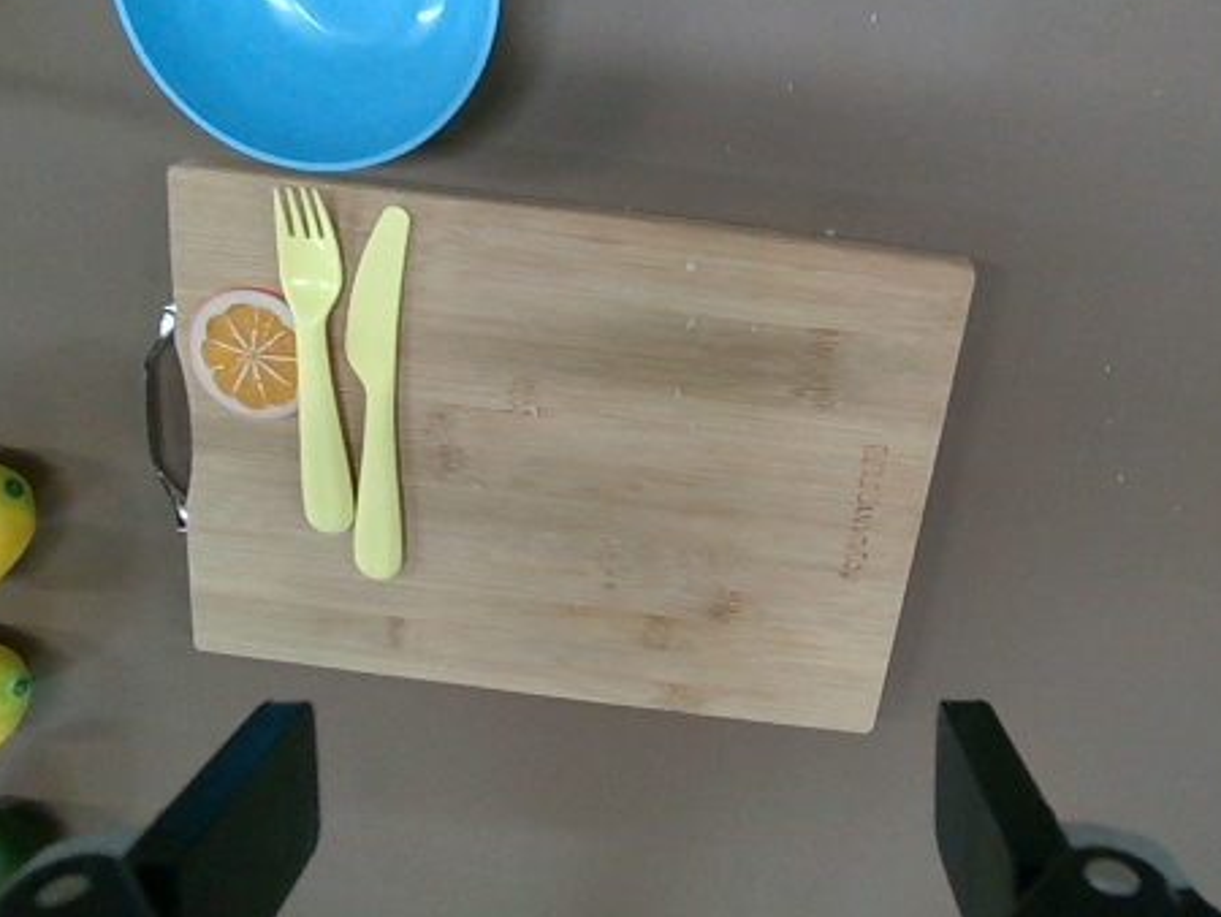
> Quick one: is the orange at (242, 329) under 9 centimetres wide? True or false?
True
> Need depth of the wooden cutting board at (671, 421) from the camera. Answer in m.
Estimated at 0.453 metres.
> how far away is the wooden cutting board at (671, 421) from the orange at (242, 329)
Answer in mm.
About 185 millimetres.
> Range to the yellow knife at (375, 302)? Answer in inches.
It's 17.1 inches away.
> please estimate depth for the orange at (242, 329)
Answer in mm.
Maybe 441 millimetres.
